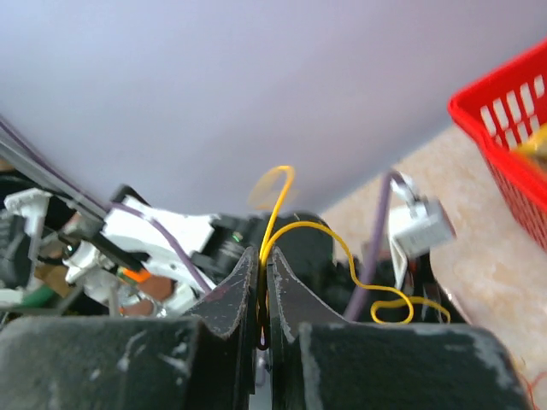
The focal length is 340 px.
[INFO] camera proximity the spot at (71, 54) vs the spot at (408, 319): The spot at (408, 319)
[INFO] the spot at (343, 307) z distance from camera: 29.5 cm
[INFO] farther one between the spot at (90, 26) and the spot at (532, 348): The spot at (90, 26)
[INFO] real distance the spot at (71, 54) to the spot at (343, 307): 57.1 cm
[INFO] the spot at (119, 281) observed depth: 78.7 cm
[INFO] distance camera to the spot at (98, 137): 62.3 cm
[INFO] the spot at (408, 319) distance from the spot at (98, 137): 60.2 cm
